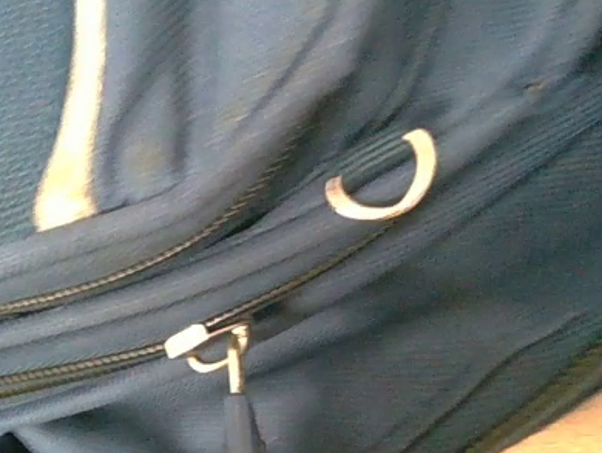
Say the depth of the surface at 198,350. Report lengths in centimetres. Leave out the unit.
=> 11.7
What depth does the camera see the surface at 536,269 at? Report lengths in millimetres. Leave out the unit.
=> 121
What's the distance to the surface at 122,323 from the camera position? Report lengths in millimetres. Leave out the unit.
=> 119
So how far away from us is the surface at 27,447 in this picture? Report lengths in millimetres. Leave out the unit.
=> 120
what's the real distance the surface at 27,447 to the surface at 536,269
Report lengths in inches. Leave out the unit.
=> 4.4
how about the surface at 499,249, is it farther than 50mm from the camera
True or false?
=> True
